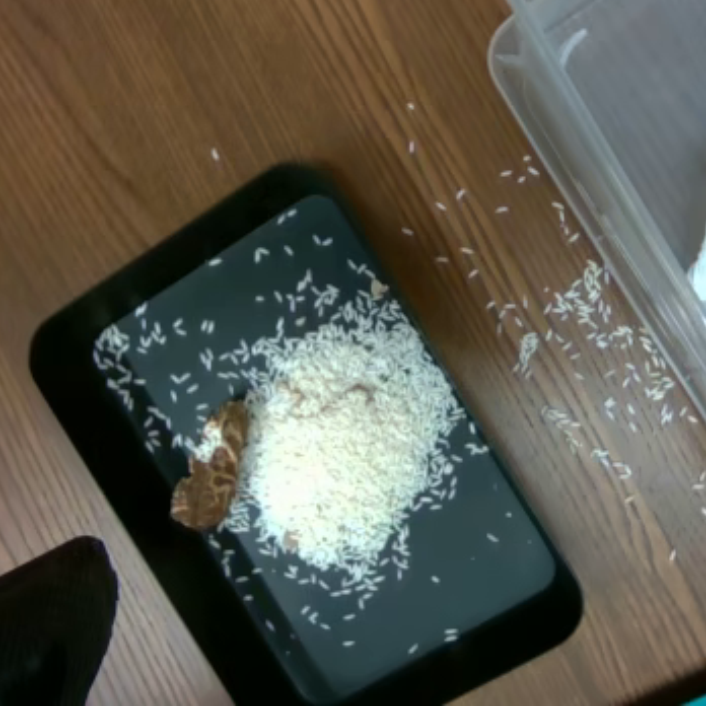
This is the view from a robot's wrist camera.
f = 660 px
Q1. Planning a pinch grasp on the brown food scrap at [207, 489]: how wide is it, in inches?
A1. Roughly 1.0 in.

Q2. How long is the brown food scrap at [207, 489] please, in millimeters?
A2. Roughly 70 mm.

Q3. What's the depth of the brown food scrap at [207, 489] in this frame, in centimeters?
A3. Roughly 34.8 cm.

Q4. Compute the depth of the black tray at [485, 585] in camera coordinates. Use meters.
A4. Roughly 0.360 m.

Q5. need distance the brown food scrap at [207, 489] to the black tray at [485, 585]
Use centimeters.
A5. Roughly 15.8 cm.

